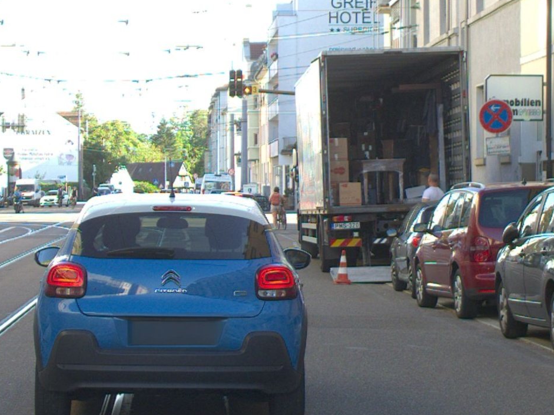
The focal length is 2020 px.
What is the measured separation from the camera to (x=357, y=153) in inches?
1448

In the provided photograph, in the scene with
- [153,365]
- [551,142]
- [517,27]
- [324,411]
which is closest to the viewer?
[153,365]

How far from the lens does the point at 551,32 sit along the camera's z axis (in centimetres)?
4106

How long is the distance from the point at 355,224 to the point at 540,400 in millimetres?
21503

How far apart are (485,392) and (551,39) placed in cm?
2658

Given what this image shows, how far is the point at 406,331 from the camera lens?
21523mm

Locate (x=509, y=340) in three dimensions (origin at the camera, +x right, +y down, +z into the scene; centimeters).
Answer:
(236, 134, 2056)

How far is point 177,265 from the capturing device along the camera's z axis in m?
11.9

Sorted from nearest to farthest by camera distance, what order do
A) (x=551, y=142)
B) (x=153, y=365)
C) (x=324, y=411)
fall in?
(x=153, y=365), (x=324, y=411), (x=551, y=142)

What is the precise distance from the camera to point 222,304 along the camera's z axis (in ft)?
38.9

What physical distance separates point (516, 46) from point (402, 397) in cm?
3164

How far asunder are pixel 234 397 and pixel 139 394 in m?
0.77

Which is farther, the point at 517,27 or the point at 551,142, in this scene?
the point at 517,27

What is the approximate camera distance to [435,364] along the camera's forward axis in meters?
17.4

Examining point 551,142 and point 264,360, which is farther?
point 551,142

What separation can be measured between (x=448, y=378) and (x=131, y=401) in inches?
173

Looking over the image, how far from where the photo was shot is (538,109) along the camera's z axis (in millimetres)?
39531

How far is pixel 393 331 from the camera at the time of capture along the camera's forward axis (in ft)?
70.7

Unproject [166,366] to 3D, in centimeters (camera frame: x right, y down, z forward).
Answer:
(-64, 92, 1175)

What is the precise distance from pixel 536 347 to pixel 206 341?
337 inches

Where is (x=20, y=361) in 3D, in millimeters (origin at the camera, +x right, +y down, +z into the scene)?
(-2220, 1326, 17401)

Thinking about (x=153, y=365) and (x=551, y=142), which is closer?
(x=153, y=365)

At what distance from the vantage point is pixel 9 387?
15152mm
